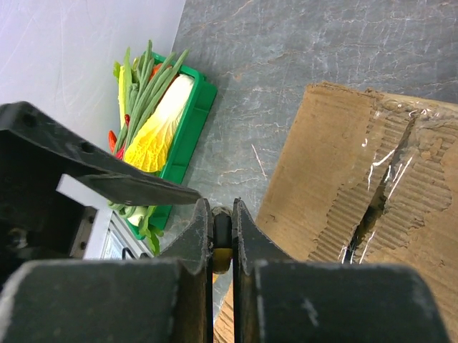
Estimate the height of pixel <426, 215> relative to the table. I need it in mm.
175mm
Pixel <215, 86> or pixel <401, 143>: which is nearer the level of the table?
pixel <215, 86>
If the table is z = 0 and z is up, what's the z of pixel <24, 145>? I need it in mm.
335mm
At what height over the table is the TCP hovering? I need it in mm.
258mm
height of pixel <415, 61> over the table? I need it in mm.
0mm
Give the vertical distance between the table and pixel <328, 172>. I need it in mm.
177mm
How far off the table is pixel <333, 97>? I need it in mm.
181mm
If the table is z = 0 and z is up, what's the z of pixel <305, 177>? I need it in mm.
177mm
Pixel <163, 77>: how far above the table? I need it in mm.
88mm
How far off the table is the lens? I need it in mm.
364mm
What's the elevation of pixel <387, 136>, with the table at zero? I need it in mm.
178mm
